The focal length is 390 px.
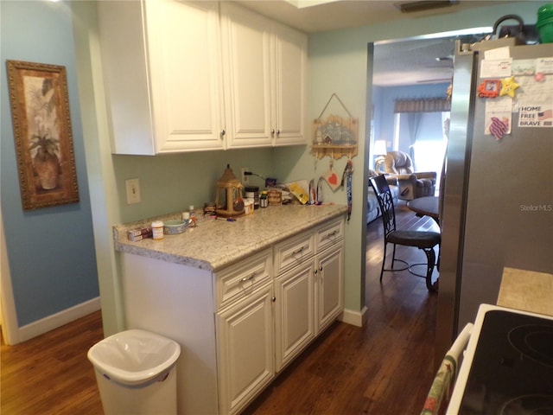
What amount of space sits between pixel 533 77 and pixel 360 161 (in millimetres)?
1364

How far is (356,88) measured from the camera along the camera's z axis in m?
2.63

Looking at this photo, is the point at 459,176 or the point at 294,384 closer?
the point at 459,176

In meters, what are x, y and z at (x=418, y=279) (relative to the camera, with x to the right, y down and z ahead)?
(1.40, 0.71, 3.83)

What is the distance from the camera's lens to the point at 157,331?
6.21ft

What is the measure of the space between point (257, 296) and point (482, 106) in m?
1.28

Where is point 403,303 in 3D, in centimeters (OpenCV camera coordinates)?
(107, 81, 329)

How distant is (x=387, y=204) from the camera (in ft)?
13.6

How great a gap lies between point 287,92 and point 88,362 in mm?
2163

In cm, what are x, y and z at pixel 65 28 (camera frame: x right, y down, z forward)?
(-151, -127, 277)

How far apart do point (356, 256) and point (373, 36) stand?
150 cm

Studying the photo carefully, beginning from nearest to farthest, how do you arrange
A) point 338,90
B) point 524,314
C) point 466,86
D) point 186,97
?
point 524,314 → point 466,86 → point 186,97 → point 338,90

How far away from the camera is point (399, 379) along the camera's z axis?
2.29m

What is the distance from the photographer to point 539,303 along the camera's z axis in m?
1.20

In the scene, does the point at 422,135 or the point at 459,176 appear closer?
the point at 459,176

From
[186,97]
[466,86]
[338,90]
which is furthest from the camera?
[338,90]

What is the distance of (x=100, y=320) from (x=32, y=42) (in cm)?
203

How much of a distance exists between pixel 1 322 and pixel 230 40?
2.53 metres

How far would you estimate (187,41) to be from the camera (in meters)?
1.84

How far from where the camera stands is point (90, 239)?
3.06 metres

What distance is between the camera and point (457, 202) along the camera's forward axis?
1618 mm

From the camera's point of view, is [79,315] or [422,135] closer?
[79,315]

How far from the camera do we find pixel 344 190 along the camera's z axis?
9.13 feet
